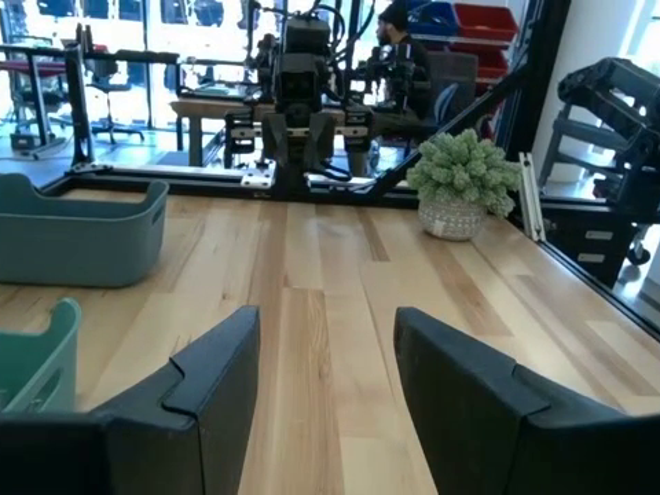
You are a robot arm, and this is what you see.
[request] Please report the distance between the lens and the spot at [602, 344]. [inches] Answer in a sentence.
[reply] The spot at [602, 344] lies at roughly 15.2in from the camera.
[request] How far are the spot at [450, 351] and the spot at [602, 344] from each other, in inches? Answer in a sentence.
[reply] From the spot at [450, 351] to the spot at [602, 344] it is 14.7in.
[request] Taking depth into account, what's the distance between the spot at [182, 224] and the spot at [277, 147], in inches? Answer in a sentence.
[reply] A string stretched from the spot at [182, 224] to the spot at [277, 147] would measure 5.7in.
